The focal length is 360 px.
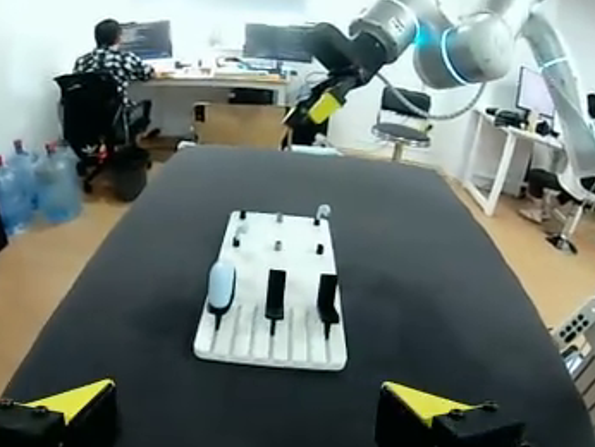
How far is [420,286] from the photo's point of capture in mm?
487

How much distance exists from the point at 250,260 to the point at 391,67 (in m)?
2.843

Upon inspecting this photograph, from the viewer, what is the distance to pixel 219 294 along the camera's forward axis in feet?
1.199

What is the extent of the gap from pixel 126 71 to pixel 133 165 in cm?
63.8

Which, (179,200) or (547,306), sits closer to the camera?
(179,200)

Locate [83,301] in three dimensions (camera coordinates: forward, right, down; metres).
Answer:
(0.383, -0.262, 0.094)

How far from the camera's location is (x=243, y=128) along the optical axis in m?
1.695

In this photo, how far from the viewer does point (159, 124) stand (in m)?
2.916

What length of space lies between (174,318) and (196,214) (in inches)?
9.69

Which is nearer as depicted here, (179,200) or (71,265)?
(179,200)

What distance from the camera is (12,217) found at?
5.348 feet

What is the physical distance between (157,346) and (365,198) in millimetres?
500

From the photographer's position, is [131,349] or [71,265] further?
[71,265]

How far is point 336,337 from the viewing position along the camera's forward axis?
1.245 ft

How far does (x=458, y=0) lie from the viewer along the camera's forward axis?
2.479m

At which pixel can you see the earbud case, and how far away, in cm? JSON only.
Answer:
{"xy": [220, 286], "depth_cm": 36.8}

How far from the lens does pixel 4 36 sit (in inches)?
58.71

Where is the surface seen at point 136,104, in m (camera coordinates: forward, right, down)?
(2.107, -1.017, -0.802)
